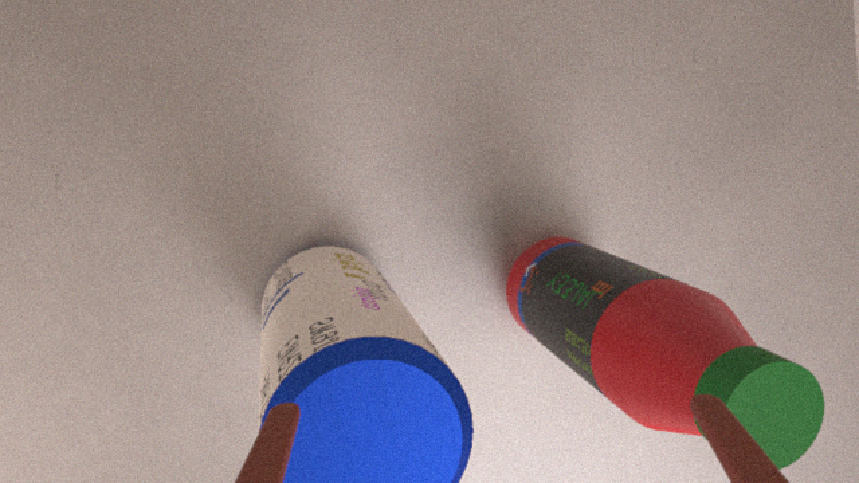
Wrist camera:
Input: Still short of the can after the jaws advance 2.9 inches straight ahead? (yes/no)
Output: no
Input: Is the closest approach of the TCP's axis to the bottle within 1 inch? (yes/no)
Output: no
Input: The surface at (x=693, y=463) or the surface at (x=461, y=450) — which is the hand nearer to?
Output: the surface at (x=461, y=450)
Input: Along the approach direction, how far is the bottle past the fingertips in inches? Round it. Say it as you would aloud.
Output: three inches
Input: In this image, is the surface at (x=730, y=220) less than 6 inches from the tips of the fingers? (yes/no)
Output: no
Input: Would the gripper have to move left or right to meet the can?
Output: left
